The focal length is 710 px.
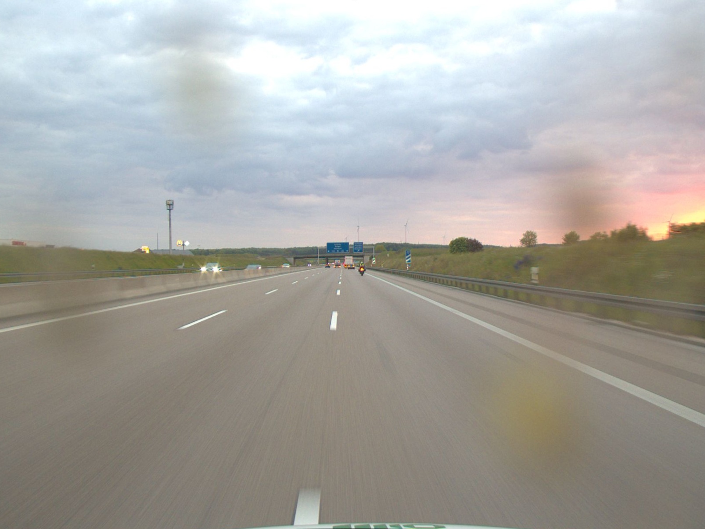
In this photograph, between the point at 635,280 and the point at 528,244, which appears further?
the point at 528,244

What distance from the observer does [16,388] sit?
27.7 ft

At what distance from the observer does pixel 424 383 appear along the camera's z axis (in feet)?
29.2

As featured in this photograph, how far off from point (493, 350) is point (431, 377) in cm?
325

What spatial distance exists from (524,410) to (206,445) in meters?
3.35

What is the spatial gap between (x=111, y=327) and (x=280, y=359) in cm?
658

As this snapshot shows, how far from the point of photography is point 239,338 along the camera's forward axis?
13.9m

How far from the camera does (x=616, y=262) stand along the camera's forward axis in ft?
86.2

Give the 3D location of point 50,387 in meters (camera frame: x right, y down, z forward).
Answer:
(-3.61, 1.40, 8.52)

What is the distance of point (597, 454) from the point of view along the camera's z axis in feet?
18.6

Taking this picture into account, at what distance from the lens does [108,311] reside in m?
21.0

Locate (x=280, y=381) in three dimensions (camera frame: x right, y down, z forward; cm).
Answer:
(-90, 141, 893)

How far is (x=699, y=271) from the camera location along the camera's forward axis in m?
20.5

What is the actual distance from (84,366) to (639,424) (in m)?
7.36

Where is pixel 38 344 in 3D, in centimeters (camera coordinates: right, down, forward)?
(-554, 136, 1257)

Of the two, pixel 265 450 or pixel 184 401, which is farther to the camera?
pixel 184 401

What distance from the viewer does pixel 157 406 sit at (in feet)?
24.4

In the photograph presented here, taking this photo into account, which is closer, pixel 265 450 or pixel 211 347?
pixel 265 450

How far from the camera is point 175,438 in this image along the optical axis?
6.03 m

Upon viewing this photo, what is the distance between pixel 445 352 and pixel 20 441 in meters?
7.56

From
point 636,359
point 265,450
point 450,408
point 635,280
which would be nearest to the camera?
point 265,450

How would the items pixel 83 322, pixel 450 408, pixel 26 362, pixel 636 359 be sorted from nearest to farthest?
1. pixel 450 408
2. pixel 26 362
3. pixel 636 359
4. pixel 83 322

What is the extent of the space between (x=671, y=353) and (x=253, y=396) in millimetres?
7555
